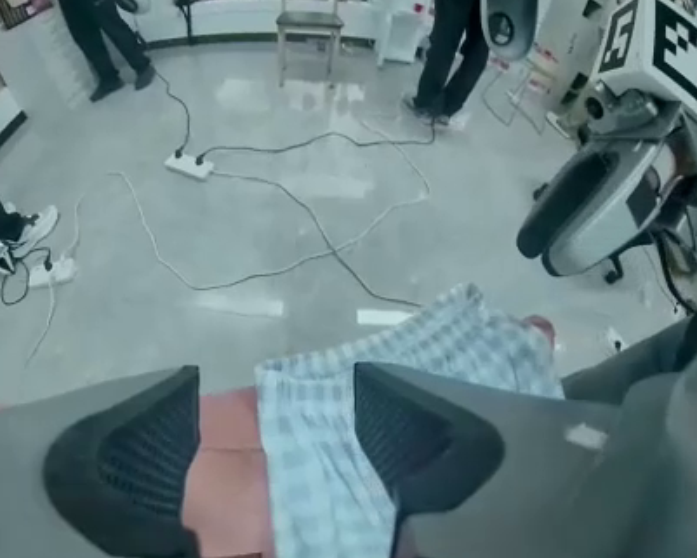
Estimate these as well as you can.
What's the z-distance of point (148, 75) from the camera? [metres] About 1.15 metres.
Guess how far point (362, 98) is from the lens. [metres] About 1.45 metres.
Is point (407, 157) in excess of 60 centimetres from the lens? Yes.
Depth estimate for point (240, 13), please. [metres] About 1.42 metres.
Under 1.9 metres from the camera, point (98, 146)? Yes.
